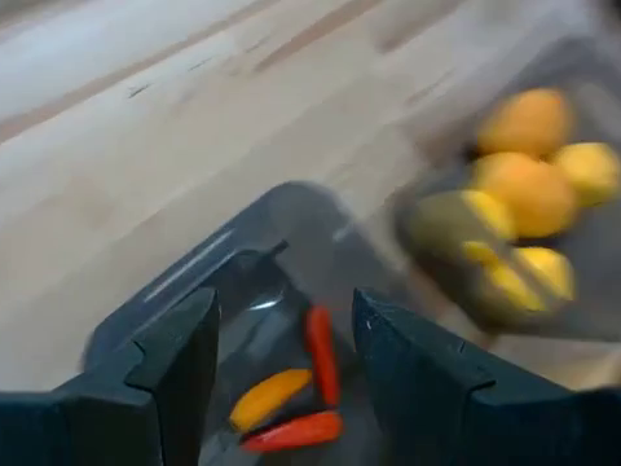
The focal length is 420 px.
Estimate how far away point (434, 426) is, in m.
0.069
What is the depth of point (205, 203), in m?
0.275
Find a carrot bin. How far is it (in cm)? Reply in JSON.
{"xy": [320, 332], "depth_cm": 26.1}
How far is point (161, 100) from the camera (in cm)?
28.7
